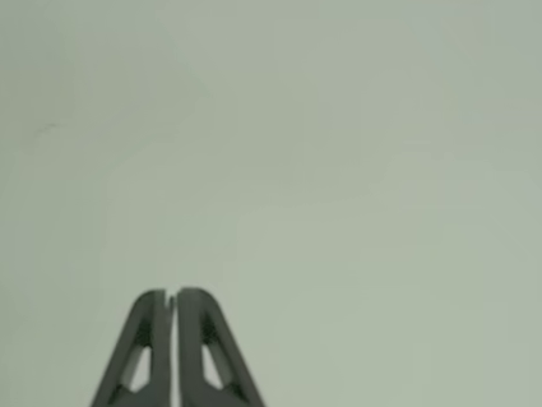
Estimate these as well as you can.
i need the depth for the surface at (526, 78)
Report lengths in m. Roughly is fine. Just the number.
0.63

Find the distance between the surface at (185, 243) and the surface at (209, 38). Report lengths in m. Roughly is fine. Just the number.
0.20

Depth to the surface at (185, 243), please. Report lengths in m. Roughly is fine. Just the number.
0.65

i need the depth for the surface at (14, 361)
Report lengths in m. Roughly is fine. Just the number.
0.67

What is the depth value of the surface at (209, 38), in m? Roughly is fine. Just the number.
0.57

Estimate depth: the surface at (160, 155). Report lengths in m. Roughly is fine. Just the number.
0.61

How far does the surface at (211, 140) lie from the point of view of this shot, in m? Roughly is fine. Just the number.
0.61

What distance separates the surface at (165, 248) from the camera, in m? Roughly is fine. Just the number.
0.64

